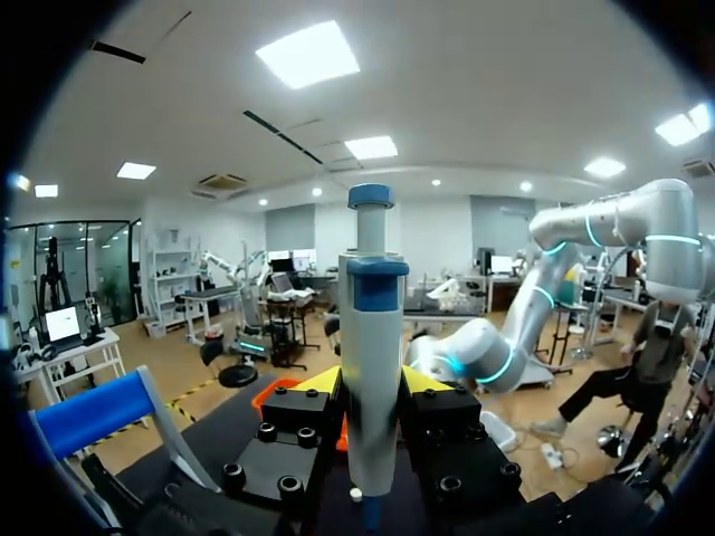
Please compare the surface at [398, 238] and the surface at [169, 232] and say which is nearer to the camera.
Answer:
the surface at [169, 232]
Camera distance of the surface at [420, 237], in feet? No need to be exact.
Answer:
17 feet
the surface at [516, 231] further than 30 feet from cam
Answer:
nope
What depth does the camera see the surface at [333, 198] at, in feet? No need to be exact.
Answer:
17 feet
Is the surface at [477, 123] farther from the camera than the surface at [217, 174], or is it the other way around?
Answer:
the surface at [217, 174]
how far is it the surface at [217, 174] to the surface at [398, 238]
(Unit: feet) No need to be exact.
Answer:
13 feet
